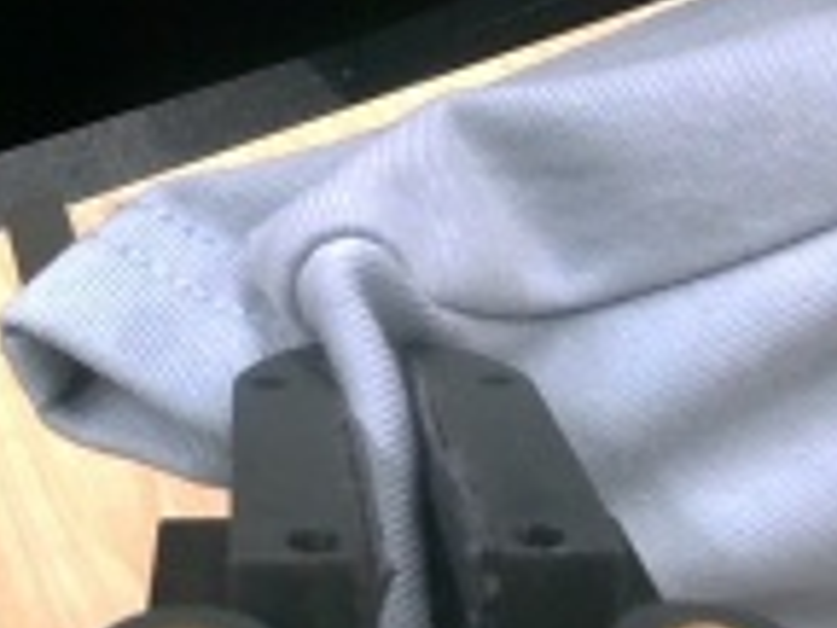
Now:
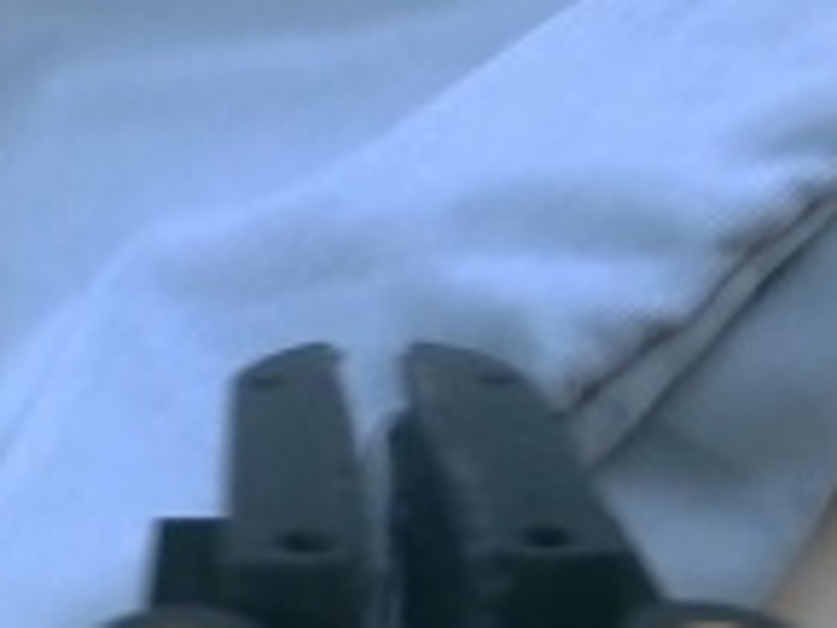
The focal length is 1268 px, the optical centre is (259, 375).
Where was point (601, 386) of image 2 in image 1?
out of view
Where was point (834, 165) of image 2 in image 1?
out of view
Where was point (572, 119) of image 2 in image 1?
out of view
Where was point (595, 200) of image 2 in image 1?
out of view
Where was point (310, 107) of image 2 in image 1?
out of view
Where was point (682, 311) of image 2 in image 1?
out of view
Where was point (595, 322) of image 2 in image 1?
out of view
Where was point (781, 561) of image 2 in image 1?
out of view
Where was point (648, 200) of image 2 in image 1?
out of view
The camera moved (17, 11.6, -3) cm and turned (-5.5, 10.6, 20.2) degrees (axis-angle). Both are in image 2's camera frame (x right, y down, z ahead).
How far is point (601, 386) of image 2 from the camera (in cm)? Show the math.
Same point in image 1: out of view, so can't triangulate
Estimated depth: about 11.6 cm
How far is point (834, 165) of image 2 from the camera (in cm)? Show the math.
Same point in image 1: out of view, so can't triangulate
Estimated depth: about 12.0 cm
